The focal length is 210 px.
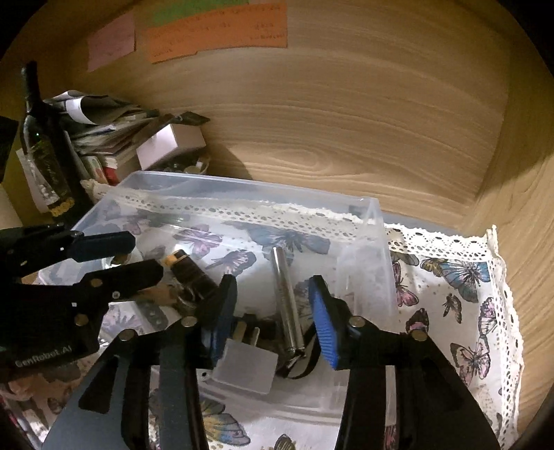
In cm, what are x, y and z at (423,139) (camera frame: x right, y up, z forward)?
(19.2, 11.4, 20.3)

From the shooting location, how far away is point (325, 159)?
26.4 cm

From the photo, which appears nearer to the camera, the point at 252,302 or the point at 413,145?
the point at 252,302

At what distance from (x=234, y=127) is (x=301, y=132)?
0.089 metres

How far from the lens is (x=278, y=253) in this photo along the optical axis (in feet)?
0.670

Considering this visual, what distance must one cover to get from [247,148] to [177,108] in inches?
5.00

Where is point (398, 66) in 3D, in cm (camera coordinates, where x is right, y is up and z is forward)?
(14.3, 18.4, 15.5)

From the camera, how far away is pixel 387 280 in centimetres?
10.6

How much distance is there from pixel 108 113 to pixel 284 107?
26.2 centimetres

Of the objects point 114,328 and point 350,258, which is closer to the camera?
point 114,328

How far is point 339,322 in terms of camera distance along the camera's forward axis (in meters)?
0.077

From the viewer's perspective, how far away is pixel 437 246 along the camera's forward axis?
206 mm

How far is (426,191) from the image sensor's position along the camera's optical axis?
24.6cm

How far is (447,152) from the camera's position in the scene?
19.8 centimetres

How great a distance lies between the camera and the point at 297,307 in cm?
17.0

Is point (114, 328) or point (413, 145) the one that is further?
point (413, 145)

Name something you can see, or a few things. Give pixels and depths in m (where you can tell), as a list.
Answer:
- butterfly-print lace-edged cloth [460, 277]
- long silver metal cylinder [285, 298]: 0.168 m
- dark glass wine bottle [41, 144]
- clear plastic bin [367, 221]
- wooden desk [346, 139]: 0.239 m

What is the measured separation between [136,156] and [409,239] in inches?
14.47
